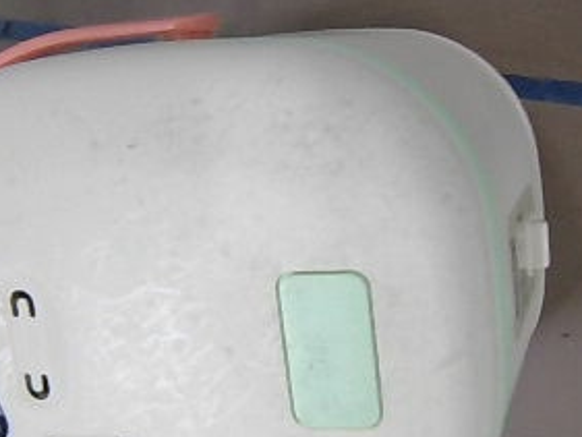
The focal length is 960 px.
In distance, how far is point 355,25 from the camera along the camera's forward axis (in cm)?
43.0

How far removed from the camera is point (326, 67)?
0.260m

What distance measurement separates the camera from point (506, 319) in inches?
10.99

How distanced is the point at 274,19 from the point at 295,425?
9.02 inches

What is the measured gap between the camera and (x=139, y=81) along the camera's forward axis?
0.897 feet

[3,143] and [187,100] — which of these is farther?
[3,143]

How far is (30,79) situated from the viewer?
0.289 m

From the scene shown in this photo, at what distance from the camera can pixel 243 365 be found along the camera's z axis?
27.1 centimetres

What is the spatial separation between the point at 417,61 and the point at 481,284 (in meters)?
0.083

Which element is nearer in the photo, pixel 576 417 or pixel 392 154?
pixel 392 154

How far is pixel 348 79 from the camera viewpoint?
0.844 ft

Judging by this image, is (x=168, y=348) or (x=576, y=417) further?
(x=576, y=417)

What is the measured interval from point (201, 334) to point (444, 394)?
69mm

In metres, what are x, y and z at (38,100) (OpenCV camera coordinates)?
(-0.070, -0.033, 0.284)

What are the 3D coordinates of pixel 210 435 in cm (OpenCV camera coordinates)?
(-2.3, 6.2, 28.1)

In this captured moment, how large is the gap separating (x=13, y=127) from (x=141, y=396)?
0.278 ft

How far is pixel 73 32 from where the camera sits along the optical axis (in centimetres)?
31.8
